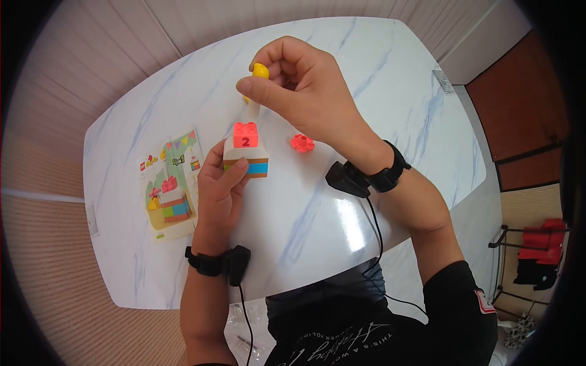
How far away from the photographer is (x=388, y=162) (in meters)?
0.179

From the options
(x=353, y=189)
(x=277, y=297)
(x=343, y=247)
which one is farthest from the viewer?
(x=277, y=297)

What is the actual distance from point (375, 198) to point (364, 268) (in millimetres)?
202

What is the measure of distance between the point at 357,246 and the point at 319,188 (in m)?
0.127

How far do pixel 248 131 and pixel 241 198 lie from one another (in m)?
0.126

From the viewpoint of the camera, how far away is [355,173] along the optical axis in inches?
8.97

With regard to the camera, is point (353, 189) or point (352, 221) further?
point (352, 221)

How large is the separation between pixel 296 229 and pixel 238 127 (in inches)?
7.45

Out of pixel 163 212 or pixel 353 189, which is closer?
pixel 353 189

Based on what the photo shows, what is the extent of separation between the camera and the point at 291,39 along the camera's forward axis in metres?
0.138

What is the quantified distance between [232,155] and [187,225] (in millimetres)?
179

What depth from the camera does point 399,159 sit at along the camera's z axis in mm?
187

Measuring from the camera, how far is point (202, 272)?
243 mm

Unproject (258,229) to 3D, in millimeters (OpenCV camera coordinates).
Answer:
(-49, 83, 308)

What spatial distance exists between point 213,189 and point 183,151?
0.156 m

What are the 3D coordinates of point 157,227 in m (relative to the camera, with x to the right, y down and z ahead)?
(-0.268, 0.098, 0.311)

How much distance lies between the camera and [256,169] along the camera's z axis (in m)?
0.271

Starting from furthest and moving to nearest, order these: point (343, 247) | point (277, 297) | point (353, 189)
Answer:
1. point (277, 297)
2. point (343, 247)
3. point (353, 189)

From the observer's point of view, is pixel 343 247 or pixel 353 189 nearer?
pixel 353 189

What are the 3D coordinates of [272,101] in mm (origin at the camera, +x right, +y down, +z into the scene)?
(-13, -68, 152)

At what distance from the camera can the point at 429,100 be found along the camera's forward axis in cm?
33.9

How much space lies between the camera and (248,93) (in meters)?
0.154

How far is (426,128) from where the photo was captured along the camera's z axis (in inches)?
12.98
